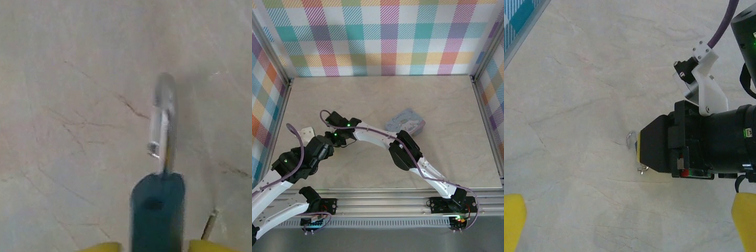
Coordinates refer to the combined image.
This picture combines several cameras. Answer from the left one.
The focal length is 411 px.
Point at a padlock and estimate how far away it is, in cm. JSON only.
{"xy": [158, 242], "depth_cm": 8.9}
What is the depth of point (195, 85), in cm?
11.0
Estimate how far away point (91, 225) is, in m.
0.157
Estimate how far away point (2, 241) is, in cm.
21.4
